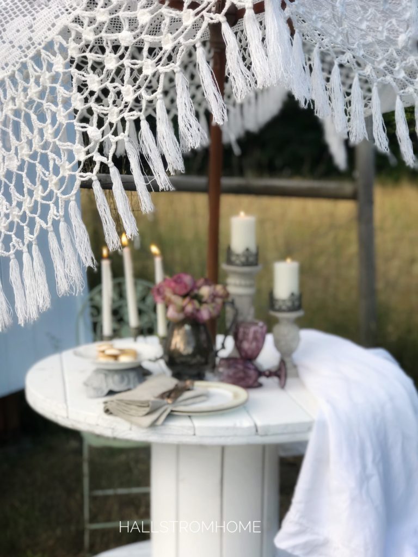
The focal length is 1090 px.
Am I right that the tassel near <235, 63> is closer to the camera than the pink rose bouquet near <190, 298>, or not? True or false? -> true
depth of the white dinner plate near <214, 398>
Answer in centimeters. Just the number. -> 271.3
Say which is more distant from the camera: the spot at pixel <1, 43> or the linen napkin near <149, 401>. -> linen napkin near <149, 401>
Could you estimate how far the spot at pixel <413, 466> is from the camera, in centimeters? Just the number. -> 273.7
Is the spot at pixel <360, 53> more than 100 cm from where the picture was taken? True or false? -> true
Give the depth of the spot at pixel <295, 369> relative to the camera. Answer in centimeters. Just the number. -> 294.6
